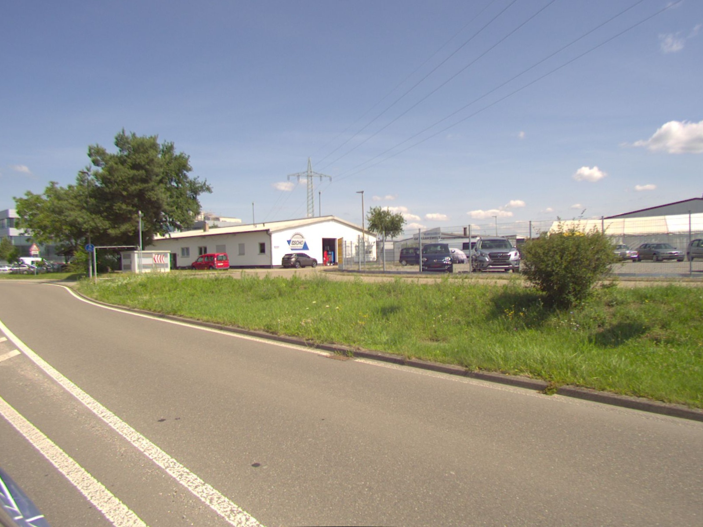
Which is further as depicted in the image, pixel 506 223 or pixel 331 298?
pixel 506 223

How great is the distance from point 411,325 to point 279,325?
8.70ft

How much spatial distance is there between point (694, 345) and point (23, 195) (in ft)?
199

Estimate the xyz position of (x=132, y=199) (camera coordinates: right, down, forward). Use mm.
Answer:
(-17054, -4843, 33948)

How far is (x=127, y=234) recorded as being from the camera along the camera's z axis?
37.1 metres

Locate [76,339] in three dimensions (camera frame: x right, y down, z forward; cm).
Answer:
(-554, 148, 878)

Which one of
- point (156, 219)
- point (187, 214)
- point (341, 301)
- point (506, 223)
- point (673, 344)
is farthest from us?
point (187, 214)

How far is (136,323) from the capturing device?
10839 mm

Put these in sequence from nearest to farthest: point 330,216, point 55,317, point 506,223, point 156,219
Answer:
point 55,317 < point 506,223 < point 156,219 < point 330,216

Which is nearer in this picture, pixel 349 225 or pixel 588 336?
pixel 588 336

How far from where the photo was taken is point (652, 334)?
20.2ft

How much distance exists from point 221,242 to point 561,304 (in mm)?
48536

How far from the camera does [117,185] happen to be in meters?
32.5

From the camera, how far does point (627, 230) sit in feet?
122

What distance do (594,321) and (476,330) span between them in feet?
5.86

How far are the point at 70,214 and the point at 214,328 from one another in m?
28.6

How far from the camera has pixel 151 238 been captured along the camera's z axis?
3725 cm

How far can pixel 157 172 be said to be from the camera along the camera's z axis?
3368 centimetres

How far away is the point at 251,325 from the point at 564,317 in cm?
592

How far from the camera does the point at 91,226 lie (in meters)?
32.0

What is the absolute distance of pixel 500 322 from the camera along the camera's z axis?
7418mm

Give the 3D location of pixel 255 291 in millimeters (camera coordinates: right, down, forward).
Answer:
(-2730, 773, 12357)

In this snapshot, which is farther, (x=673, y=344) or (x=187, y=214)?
(x=187, y=214)
